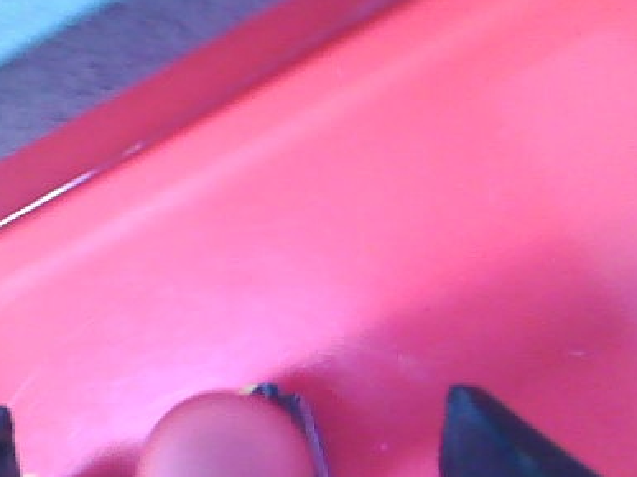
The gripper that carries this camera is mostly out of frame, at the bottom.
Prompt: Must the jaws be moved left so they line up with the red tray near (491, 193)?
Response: no

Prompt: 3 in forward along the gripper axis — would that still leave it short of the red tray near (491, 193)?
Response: yes

